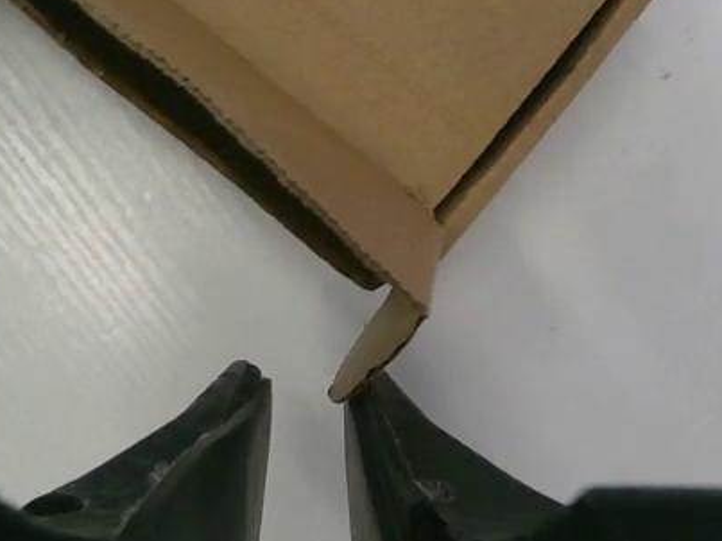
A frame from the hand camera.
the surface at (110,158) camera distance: 8.0 inches
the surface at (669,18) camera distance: 7.9 inches
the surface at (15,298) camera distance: 8.1 inches
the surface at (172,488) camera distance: 3.0 inches
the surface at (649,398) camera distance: 8.6 inches
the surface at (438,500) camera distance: 2.9 inches
